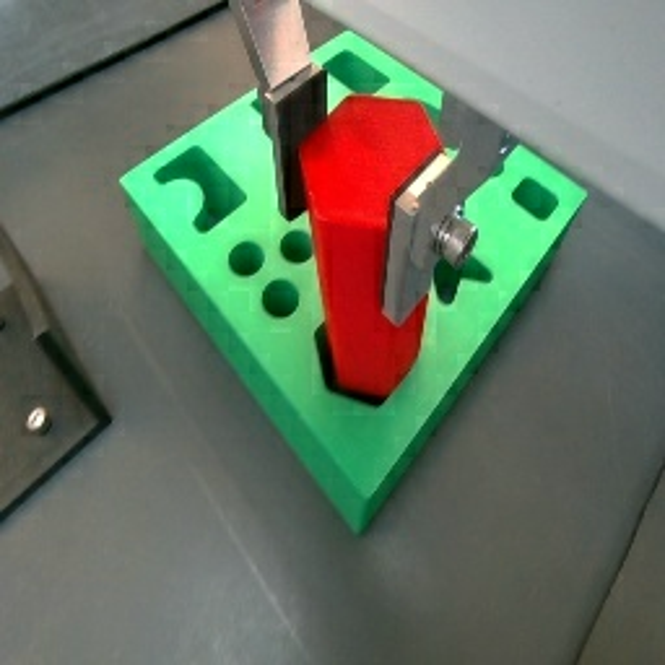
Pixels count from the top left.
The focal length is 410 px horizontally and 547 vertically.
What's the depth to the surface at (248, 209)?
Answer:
26.5 centimetres
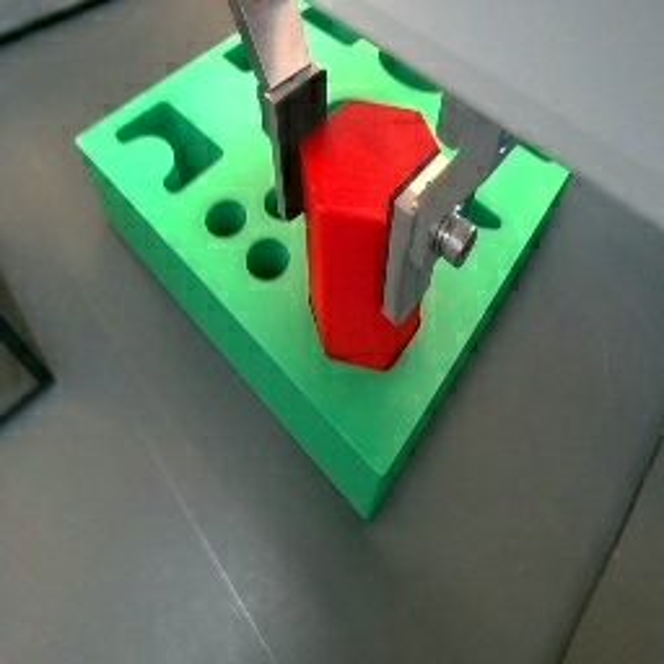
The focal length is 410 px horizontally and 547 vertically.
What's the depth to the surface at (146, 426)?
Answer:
21.6 centimetres
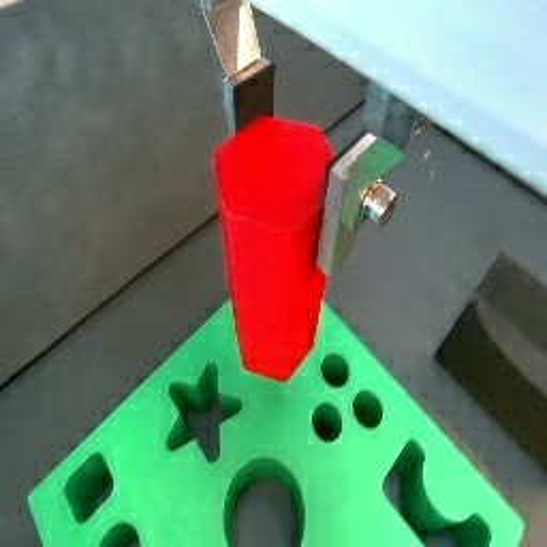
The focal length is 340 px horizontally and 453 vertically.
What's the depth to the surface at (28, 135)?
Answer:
29.6 centimetres
